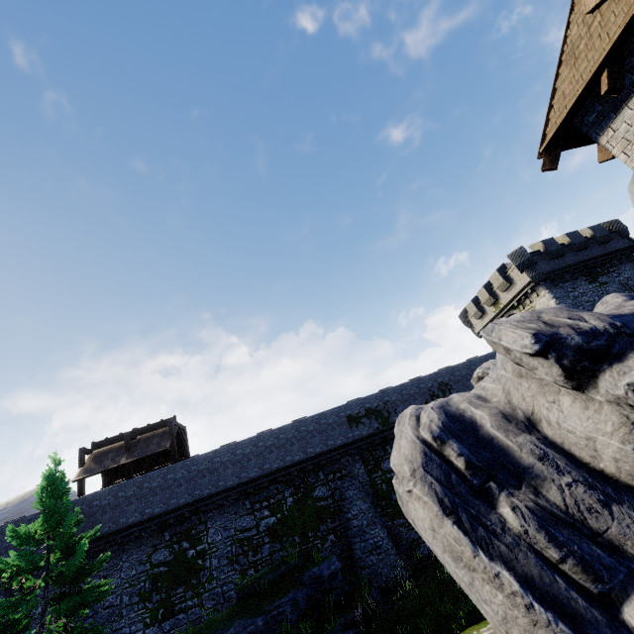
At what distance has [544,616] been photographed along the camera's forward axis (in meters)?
2.56

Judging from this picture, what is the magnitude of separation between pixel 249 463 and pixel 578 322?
2145cm

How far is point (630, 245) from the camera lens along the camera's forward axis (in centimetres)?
2722

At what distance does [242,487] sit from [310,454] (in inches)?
189

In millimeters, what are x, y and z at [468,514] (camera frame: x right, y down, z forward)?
(1578, 2064, 3311)

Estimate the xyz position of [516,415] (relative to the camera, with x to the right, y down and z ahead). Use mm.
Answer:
(2450, 1210, 3891)

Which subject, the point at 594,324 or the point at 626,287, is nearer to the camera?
the point at 594,324

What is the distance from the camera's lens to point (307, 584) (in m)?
14.8

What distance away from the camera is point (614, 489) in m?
2.89

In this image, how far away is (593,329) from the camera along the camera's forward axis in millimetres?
3016

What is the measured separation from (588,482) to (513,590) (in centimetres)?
121

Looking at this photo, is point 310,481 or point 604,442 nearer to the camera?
point 604,442

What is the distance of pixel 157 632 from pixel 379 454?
1581cm

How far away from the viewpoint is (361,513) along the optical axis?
19.2 meters

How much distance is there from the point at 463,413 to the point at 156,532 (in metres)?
22.4

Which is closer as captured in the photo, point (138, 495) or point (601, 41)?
point (601, 41)

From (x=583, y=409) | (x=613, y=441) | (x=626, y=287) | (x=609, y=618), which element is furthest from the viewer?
(x=626, y=287)

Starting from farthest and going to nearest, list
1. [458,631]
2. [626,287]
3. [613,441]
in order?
[626,287] > [458,631] > [613,441]

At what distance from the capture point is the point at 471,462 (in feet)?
11.9

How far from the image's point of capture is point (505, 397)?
4176mm

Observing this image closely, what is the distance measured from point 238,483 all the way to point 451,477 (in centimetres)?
2000

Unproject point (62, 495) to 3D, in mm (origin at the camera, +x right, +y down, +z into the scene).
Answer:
(-11203, 7884, 13977)

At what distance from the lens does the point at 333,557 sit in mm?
16172
